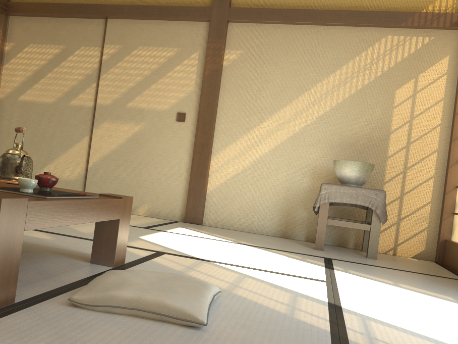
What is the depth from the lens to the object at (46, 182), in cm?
194.9
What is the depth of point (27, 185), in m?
1.751
